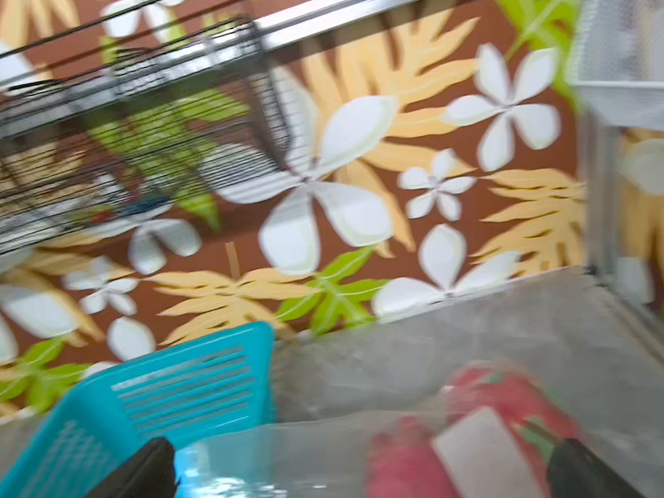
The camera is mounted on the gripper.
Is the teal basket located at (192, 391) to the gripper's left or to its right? Left.
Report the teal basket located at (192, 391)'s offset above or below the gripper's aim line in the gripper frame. Down 0.280m.
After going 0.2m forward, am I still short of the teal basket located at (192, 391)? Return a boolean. True
